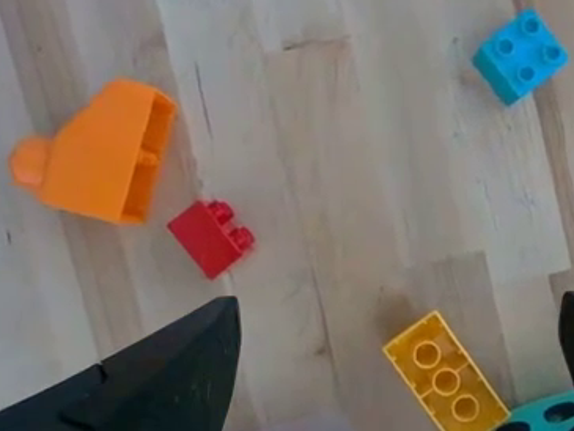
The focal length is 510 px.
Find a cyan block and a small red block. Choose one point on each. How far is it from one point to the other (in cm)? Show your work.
Cyan block: at (521, 55), depth ≈ 24.6 cm
Small red block: at (211, 239), depth ≈ 23.0 cm
Offset across the image ≈ 16.9 cm
Depth offset = 24.6 - 23.0 = 1.6 cm
Distance = sqrt(offset across the image^2 + depth offset^2) = sqrt(16.9^2 + 1.6^2) = 17.0 cm
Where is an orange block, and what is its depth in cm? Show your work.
Position in the image: (99, 154)
Edges: (72, 213), (108, 83)
Apparent size = sqrt((108 - 72)^2 + (213 - 83)^2) = 135 px
Actual size ≈ 6.0 cm
Distance from the camera = focal length * actual size / apparent size = 510 * 6.0 / 135 = 22.7 cm
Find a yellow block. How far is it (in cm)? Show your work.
Position in the image: (445, 379)
Edges: (419, 401), (474, 362)
Apparent size = sqrt((474 - 419)^2 + (401 - 362)^2) = 67 px
Actual size ≈ 3.3 cm
Distance from the camera = focal length * actual size / apparent size = 510 * 3.3 / 67 = 25.1 cm
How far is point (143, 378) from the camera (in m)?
0.070
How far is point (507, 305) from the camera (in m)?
0.269
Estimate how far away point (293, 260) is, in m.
0.263
